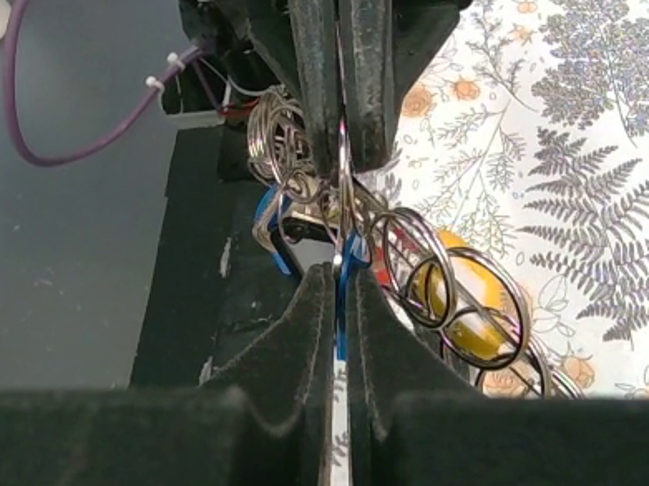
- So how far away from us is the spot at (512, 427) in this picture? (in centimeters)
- Looks like 3.3cm.
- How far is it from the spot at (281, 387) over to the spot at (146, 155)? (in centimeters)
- I'd say 48.1cm.
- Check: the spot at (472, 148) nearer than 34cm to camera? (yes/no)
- no
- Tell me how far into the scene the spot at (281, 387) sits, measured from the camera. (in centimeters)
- 8.1cm or so.
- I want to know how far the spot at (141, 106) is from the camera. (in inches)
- Its depth is about 21.8in.
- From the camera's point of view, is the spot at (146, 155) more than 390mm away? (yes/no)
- yes
